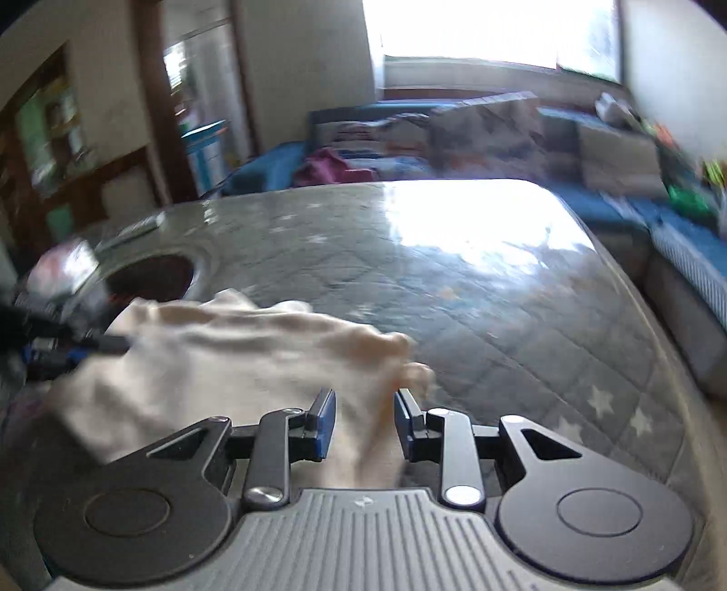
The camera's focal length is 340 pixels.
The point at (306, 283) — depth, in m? Around 0.329 meters.
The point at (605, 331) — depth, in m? Around 0.234 meters.
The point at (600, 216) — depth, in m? Around 1.153 meters.
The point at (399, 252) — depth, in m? Around 0.357 meters.
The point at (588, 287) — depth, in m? Around 0.279 meters.
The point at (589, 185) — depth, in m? Around 1.444 meters.
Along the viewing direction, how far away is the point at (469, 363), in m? Around 0.231 meters.
